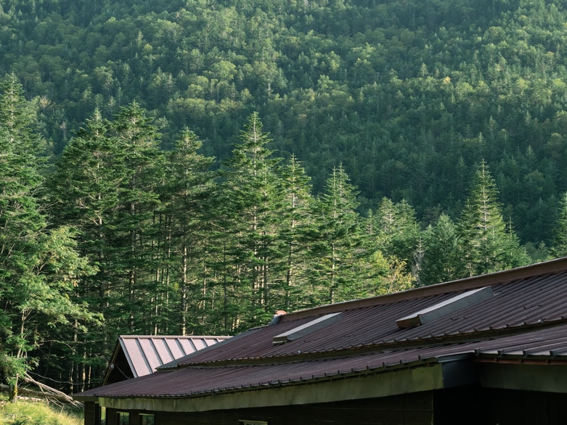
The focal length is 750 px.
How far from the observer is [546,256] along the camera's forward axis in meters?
68.1

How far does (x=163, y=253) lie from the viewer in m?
44.0

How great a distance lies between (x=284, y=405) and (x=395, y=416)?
172cm

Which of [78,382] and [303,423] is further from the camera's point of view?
[78,382]

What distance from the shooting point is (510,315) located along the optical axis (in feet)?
33.7

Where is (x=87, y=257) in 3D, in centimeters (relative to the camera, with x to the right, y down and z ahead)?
(-986, 231, 3894)

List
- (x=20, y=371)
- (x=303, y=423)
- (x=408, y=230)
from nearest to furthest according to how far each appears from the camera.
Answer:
1. (x=303, y=423)
2. (x=20, y=371)
3. (x=408, y=230)

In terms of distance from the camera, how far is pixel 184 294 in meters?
41.3

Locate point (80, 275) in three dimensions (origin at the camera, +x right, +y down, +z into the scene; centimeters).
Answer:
(-1024, 321, 3910)

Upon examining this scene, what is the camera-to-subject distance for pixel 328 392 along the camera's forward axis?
9.08 meters

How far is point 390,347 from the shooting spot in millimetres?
11622

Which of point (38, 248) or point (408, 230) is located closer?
point (38, 248)

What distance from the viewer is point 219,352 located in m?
20.5

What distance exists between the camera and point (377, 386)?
8.31 meters

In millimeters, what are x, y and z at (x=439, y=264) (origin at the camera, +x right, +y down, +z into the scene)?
(12316, 4094, 58589)

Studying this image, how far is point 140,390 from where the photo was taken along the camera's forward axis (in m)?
17.0

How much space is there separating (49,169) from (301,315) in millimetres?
38684

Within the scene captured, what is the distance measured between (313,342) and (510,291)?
4379mm

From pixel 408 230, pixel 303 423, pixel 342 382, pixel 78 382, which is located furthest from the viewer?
pixel 408 230

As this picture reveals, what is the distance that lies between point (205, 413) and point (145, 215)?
1102 inches

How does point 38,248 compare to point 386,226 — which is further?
point 386,226

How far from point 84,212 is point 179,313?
7390mm

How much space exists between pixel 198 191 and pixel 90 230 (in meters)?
6.41
